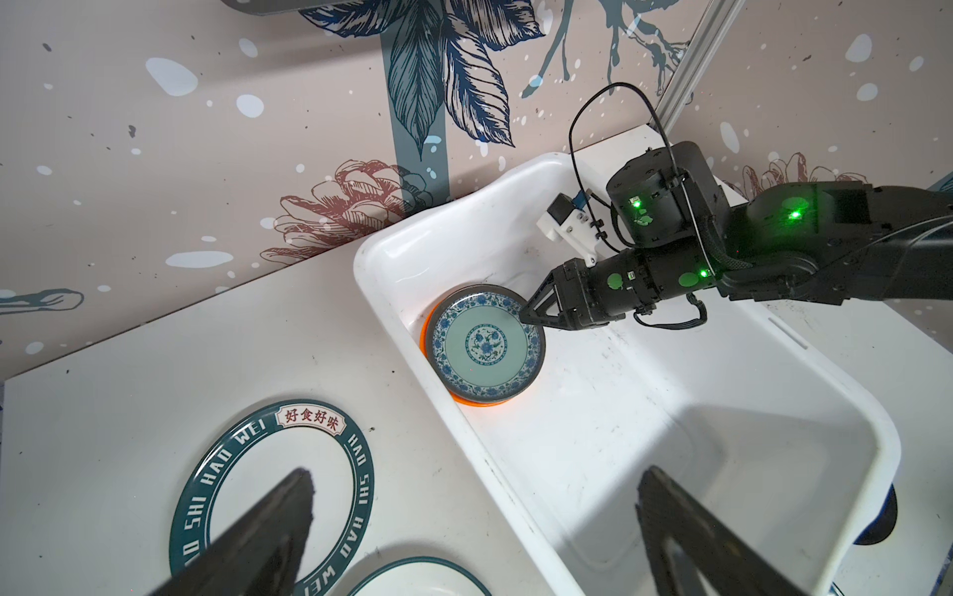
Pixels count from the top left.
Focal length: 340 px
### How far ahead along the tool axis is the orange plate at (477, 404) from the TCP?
9.2 in forward.

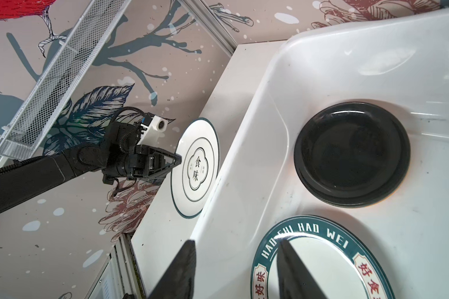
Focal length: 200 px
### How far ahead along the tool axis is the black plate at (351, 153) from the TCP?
7.3 in forward.

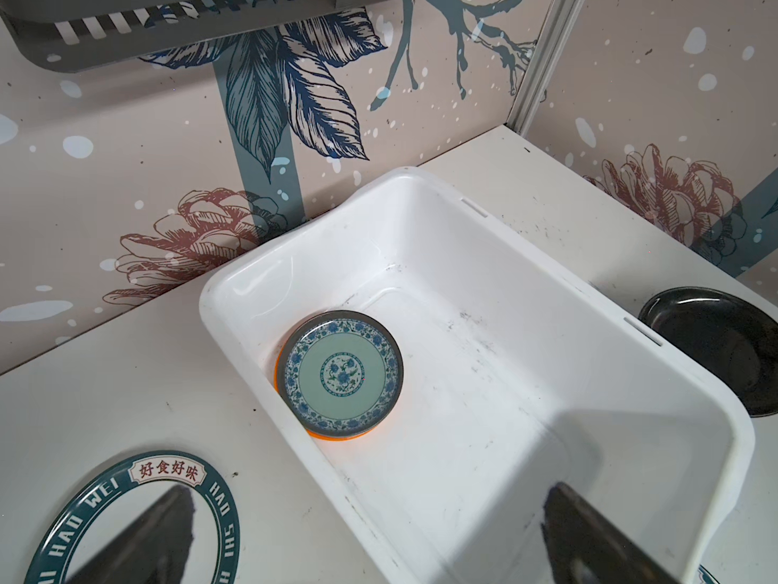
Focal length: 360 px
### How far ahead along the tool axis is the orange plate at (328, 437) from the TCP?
8.9 in forward.

